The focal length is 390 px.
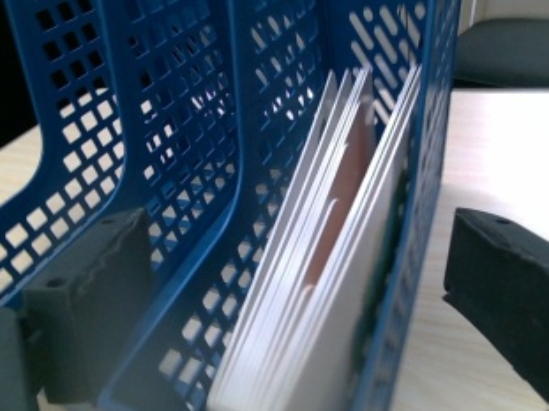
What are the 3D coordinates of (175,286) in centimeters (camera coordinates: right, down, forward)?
(-7.2, 5.9, 27.9)

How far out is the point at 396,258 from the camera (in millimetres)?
154

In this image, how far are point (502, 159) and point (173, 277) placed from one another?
0.29 metres

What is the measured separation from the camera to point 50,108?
0.880 feet

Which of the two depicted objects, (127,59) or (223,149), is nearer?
(127,59)

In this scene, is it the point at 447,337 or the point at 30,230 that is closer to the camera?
the point at 447,337

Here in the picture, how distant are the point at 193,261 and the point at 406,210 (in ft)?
0.60

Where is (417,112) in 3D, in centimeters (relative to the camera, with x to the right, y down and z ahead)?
(5.6, -3.7, 15.2)

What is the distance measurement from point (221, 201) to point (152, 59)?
0.14 metres

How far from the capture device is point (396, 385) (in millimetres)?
205

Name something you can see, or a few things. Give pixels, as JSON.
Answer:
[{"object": "papers", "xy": [315, 284]}]

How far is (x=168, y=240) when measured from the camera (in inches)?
11.43

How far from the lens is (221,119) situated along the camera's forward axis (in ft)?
1.04

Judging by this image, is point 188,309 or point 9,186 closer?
point 188,309

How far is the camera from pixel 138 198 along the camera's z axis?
245 millimetres

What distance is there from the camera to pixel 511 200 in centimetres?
29.0

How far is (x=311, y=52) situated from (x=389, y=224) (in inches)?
5.91

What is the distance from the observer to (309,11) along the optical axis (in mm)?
241
